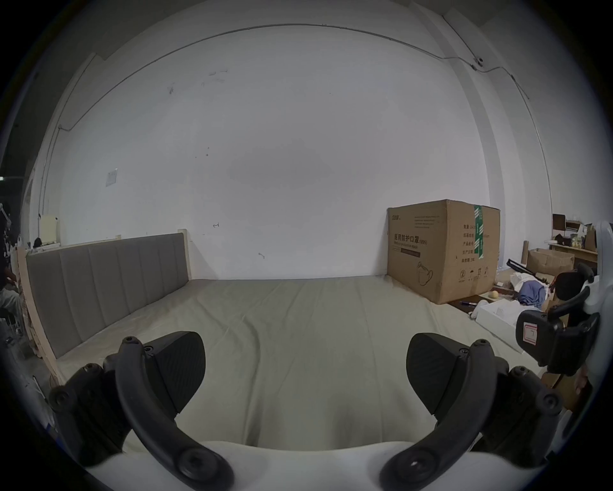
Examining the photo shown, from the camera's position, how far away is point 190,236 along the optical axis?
120.0 cm

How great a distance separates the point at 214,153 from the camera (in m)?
1.141

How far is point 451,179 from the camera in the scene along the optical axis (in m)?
1.246

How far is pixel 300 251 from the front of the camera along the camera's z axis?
4.130 feet

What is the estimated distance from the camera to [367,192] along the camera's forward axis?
1.233m

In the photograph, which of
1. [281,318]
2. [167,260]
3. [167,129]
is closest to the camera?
[281,318]

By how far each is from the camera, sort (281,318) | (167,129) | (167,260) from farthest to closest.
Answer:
(167,129) > (167,260) > (281,318)

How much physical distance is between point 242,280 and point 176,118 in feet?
5.138

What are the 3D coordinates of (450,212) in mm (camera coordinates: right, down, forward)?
(655, -154, 647)

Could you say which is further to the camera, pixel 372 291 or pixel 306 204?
pixel 306 204

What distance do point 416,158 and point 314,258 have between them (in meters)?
1.174

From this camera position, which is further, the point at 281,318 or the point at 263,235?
the point at 263,235

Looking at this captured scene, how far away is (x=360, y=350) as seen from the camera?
46.5 cm

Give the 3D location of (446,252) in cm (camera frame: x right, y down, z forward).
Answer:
(63.8, 2.7, 67.0)

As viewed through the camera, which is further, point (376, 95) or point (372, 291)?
point (376, 95)

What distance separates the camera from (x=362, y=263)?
129.2 cm

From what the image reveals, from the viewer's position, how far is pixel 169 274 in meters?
0.931

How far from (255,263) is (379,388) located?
3.603 feet

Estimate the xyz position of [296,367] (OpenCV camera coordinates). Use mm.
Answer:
(-27, 318, 407)

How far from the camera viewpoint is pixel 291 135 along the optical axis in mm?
1158

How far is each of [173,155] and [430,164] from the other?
2.166m

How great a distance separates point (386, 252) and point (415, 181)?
2.072 ft

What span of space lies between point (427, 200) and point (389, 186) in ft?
1.260
